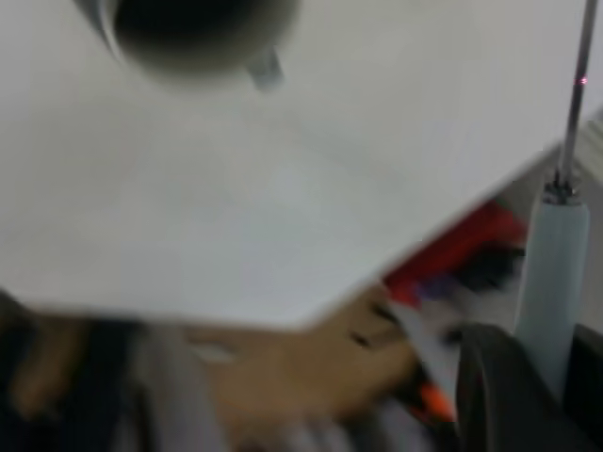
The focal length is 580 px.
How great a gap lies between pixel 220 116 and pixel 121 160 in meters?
0.078

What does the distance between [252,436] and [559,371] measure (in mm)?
3511

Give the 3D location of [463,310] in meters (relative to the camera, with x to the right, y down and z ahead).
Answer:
(0.367, 0.183, 1.368)

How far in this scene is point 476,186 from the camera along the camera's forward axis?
684 mm

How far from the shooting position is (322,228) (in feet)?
1.996

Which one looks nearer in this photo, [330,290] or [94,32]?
[94,32]

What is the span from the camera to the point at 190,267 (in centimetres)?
57.2

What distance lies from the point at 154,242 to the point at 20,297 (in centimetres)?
12.1

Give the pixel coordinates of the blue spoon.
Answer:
(551, 283)

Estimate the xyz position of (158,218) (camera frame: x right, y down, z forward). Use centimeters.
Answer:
(-12.6, -1.2, 49.0)

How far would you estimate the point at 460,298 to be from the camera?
1384mm

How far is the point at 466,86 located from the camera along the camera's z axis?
51.2 cm

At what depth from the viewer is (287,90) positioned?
429mm

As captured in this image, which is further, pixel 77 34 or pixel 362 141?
pixel 362 141

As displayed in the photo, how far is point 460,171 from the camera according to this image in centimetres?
63.5

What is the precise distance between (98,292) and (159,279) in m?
0.057

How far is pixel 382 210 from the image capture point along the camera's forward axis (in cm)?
63.1

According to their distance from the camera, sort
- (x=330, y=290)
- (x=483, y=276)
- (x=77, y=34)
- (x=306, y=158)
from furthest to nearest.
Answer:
(x=483, y=276) → (x=330, y=290) → (x=306, y=158) → (x=77, y=34)
